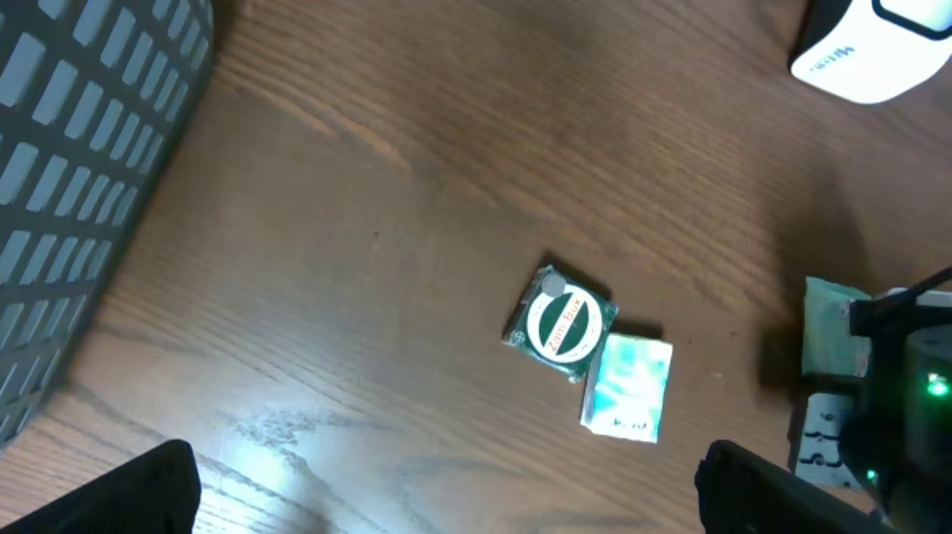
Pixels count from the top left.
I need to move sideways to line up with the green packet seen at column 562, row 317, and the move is 3 inches right.
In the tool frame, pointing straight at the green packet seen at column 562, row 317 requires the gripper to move down.
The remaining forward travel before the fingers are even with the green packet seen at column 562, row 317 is 10 inches.
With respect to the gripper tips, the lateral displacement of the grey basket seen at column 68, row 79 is 6 inches left.
